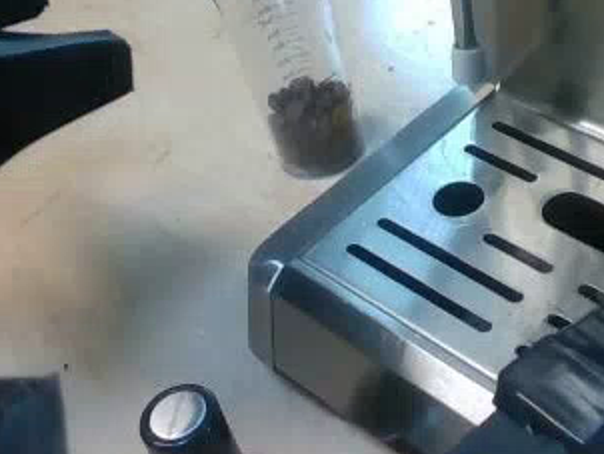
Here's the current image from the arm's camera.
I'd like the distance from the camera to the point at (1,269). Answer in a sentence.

The depth of the point at (1,269) is 21.8 in.

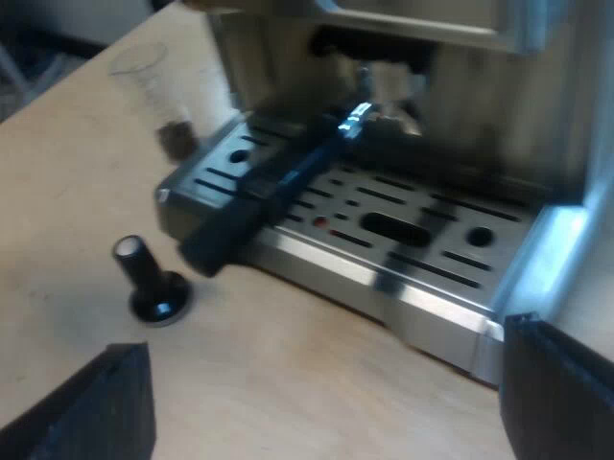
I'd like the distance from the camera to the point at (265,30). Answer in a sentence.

The depth of the point at (265,30) is 18.3 in.

